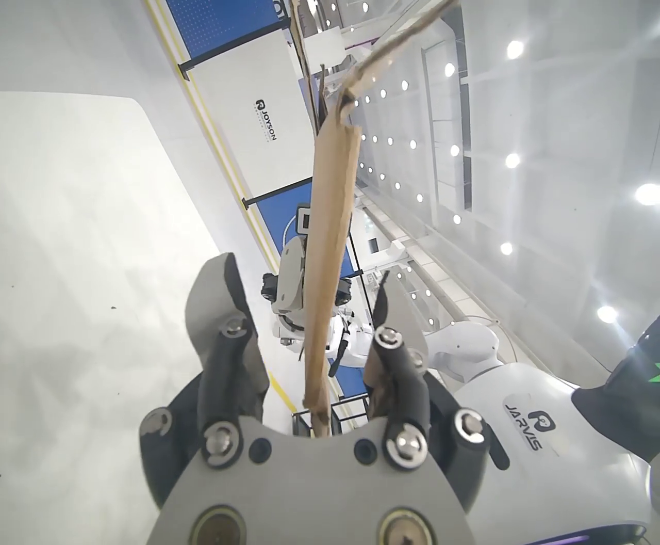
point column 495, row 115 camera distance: 11.7 feet
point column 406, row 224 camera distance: 22.1 feet
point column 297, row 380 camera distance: 9.8 feet
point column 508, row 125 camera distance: 11.2 feet
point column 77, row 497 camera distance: 0.6 feet
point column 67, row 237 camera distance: 0.9 feet
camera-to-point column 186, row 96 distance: 7.6 feet
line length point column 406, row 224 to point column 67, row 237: 23.6 feet
